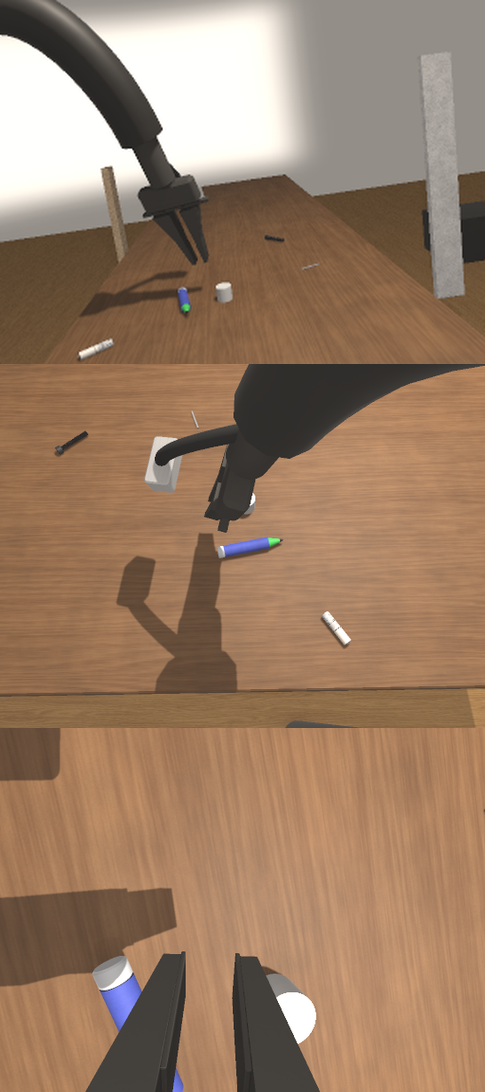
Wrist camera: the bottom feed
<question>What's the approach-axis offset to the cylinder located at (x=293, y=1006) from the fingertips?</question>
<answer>Around 0.028 meters</answer>
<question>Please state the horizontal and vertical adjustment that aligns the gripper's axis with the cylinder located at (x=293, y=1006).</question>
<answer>0.036 meters right; 0.041 meters down</answer>
